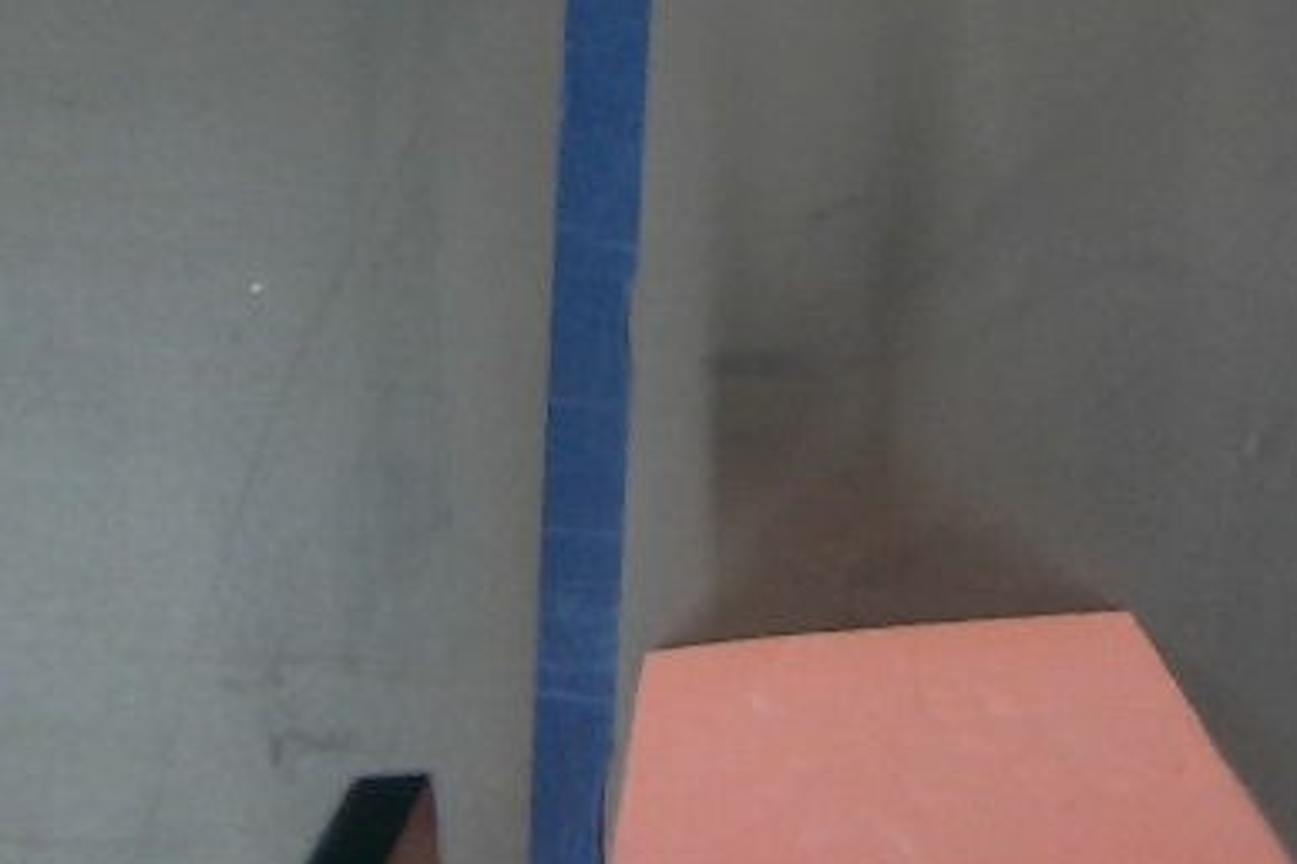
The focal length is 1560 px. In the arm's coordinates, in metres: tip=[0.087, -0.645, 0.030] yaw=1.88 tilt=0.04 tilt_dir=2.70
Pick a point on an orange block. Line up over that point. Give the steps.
Orange block: pixel (955, 832)
Going straight down, the gripper lands at: (902, 802)
Offset right in the image ≈ 0.003 m
Offset up in the image ≈ 0.005 m
Image right, in the arm's axes = (cos(yaw), sin(yaw)) = (cos(1.88), sin(1.88)) = (-0.304, 0.953)
Image up, in the arm's axes = (-sin(yaw), cos(yaw)) = (-0.953, -0.304)
Move = offset right * image right + offset up * image up = 0.003 * (-0.304, 0.953) + 0.005 * (-0.953, -0.304) = (-0.006, 0.001) m
New position = tip + move = (0.087, -0.645) + (-0.006, 0.001) = (0.081, -0.644) m
Length of the move = sqrt((-0.006)^2 + 0.001^2) = 0.006 m
Lined up before the move (within 0.02 m)? 0.006 < 0.02, so yes
